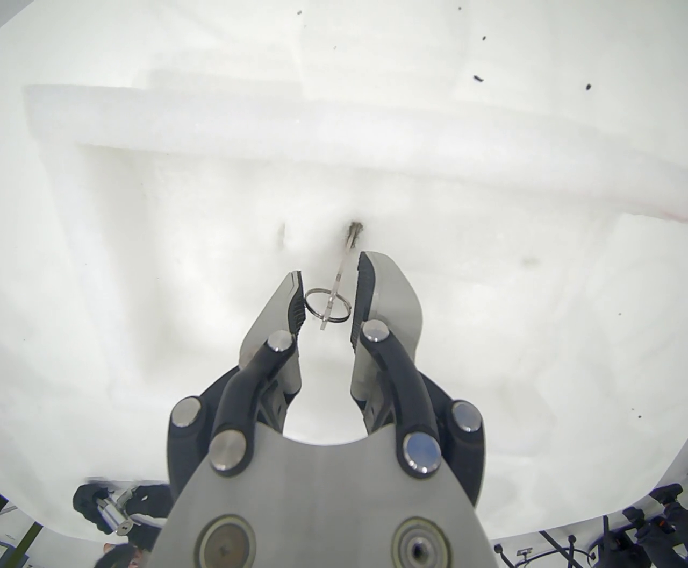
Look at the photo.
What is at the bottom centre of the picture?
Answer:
It is a robot gripper with two jaws.
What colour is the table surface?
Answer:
The table surface is white.
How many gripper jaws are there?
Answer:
There are two gripper jaws.
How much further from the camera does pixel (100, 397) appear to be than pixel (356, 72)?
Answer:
I'd say 0.10 m.
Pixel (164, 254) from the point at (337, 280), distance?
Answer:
Around 0.11 m, point to point.
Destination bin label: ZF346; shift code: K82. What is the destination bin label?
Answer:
The destination bin label is ZF346.
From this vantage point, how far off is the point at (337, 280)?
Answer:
Looks like 0.15 m.
